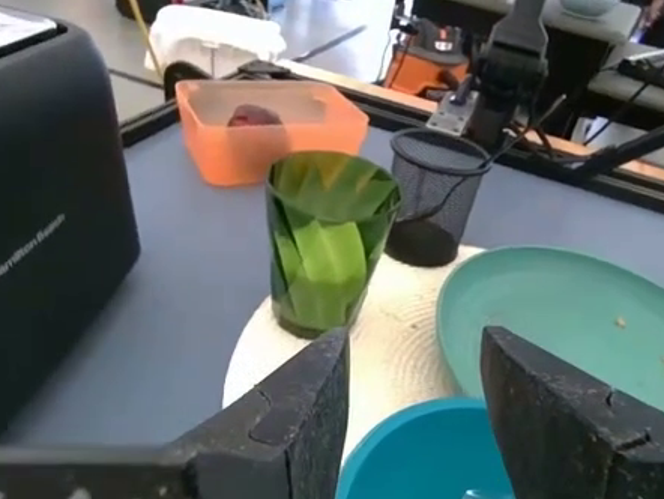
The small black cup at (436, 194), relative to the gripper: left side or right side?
right
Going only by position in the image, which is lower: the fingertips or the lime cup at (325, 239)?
the fingertips
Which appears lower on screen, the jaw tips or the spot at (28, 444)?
the spot at (28, 444)
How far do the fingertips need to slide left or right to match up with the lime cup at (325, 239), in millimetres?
39 to the left
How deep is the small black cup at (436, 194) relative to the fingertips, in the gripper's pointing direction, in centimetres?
31.5
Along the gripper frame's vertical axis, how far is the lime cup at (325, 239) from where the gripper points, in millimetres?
27 down
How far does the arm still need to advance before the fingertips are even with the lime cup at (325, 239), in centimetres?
18.8
